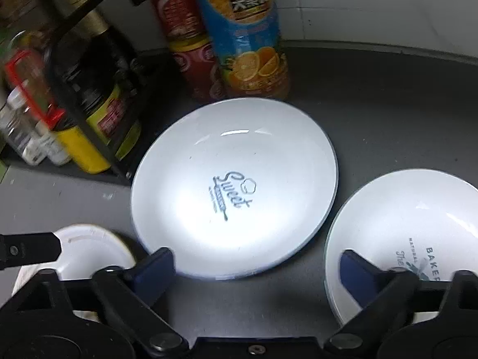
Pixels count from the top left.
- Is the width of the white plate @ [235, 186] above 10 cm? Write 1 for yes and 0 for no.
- 1
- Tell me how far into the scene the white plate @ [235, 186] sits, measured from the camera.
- approximately 12.0 in
